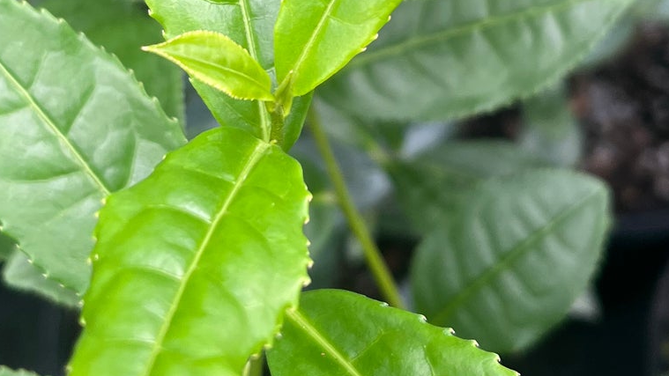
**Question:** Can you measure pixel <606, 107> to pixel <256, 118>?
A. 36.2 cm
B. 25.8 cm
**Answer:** A.

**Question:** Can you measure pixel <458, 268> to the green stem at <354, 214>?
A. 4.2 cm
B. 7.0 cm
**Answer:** A.

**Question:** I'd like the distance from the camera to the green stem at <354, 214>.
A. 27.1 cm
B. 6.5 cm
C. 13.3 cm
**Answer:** A.

